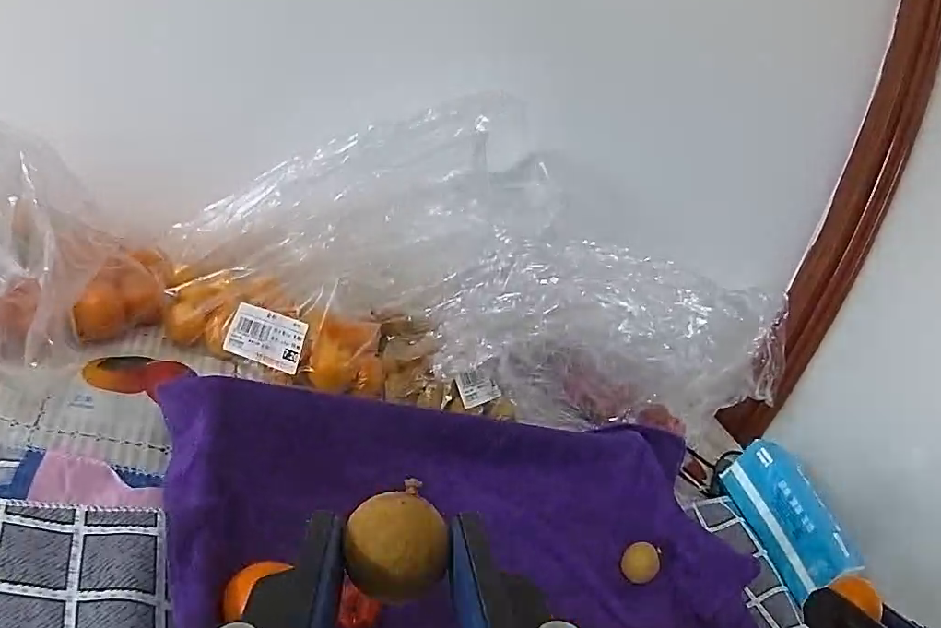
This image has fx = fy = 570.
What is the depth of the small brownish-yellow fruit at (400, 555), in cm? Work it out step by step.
Real size ≈ 2.3 cm
Edge pixels: (371, 497), (420, 595)
Apparent size = √((420 - 371)² + (595 - 497)²) = 110 px
Depth = focal length · real size / apparent size = 570 · 2.3 / 110 = 11.9 cm
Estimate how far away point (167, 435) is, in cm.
31.2
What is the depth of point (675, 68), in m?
0.43
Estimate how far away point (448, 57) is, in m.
0.40
